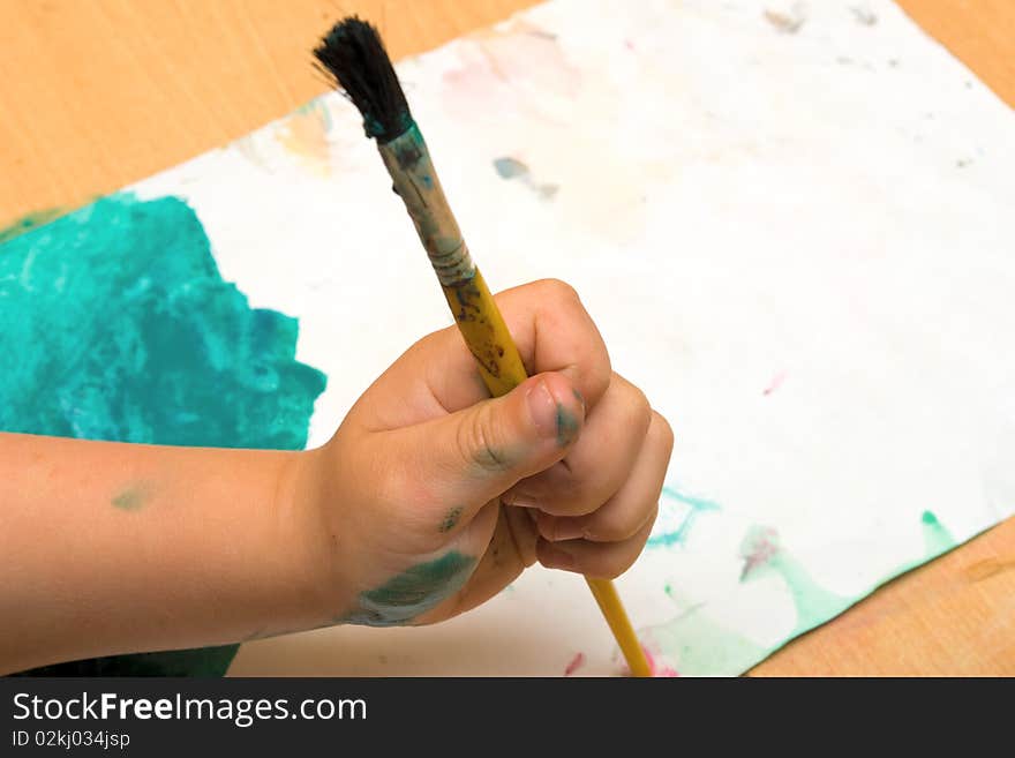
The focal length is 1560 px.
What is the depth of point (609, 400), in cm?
45.3
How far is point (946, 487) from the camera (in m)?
0.544
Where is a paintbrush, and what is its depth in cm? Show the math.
Position in the image: (443, 238)
Opposite edges: (341, 21), (641, 672)
Span in pixels = √((641 - 341)² + (672 - 21)²) = 717 px
Physical span ≈ 17.0 cm
Depth = focal length · physical span / span in pixels = 1560 · 17.0 / 717 = 37.0 cm
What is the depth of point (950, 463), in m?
0.548
